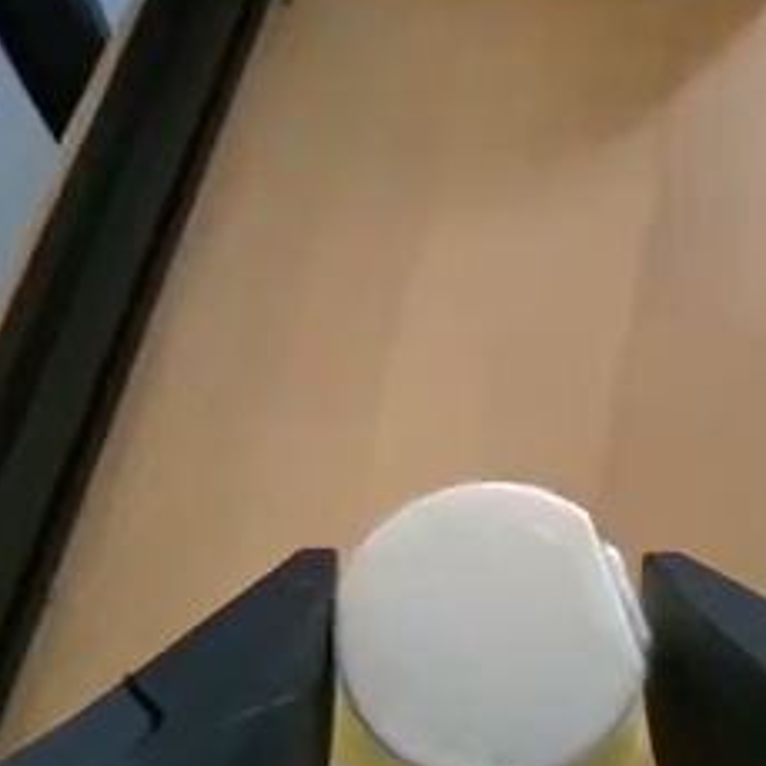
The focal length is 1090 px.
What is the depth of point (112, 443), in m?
0.212
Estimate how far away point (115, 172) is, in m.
0.233
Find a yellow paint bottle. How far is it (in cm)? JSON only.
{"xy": [490, 620], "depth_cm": 9.0}
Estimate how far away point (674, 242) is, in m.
0.222
